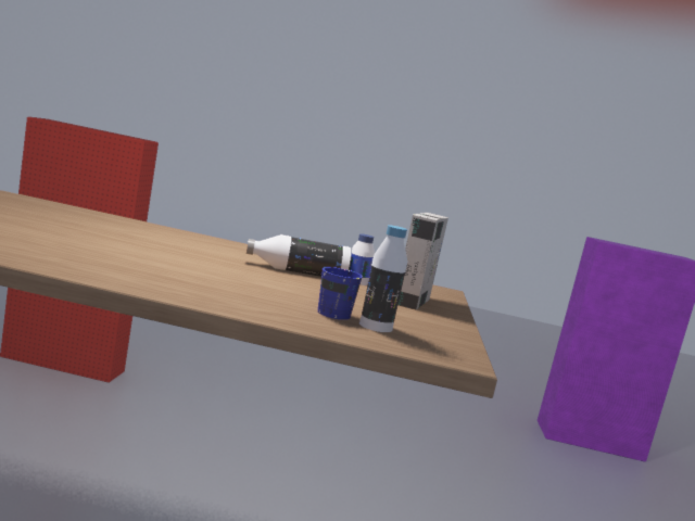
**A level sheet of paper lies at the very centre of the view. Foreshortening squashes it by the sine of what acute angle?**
about 10°

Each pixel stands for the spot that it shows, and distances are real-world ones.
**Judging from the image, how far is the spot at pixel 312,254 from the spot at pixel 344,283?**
about 11 inches

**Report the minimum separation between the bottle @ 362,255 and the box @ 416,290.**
about 3 inches

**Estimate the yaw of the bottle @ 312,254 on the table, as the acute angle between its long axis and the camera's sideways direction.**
about 7°

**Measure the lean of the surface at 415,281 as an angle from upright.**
about 1°

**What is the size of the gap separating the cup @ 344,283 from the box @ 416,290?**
about 6 inches

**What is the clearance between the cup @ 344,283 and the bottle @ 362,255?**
about 9 inches

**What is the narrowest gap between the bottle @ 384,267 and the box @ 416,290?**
about 6 inches

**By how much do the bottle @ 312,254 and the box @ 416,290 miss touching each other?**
about 4 inches

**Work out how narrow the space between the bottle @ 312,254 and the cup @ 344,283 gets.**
about 8 inches

